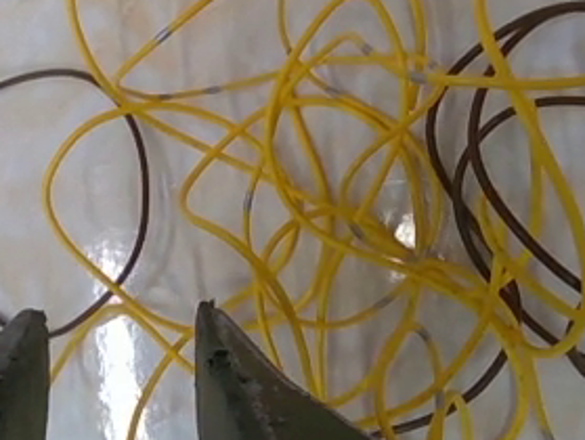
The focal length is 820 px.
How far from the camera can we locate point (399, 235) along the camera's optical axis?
188 millimetres

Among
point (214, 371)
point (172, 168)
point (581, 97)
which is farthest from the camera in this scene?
point (172, 168)

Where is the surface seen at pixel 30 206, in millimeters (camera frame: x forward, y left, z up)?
(220, 73, 4)

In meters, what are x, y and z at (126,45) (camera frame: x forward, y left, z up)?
(0.210, 0.043, 0.046)

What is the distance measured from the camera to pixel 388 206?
0.189 m

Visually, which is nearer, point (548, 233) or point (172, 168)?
point (548, 233)

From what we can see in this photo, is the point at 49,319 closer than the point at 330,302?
No

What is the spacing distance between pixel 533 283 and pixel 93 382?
0.363ft

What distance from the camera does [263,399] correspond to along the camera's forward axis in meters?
0.101

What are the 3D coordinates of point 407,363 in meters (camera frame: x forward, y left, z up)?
(0.187, -0.024, -0.031)

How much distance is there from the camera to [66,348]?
216 mm

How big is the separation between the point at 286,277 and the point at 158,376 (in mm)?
43

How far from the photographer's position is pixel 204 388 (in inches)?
5.07

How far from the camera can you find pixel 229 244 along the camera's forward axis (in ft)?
0.659

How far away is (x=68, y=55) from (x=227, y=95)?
0.049 meters

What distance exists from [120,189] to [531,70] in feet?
0.330

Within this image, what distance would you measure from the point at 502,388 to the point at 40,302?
0.118 meters

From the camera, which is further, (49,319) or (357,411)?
(49,319)

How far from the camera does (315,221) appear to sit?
0.193 meters

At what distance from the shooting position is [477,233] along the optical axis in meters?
0.183

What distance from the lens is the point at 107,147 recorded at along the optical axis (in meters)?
0.212

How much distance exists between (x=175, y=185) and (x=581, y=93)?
0.304 feet

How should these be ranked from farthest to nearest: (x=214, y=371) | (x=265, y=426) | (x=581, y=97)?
(x=581, y=97) → (x=214, y=371) → (x=265, y=426)
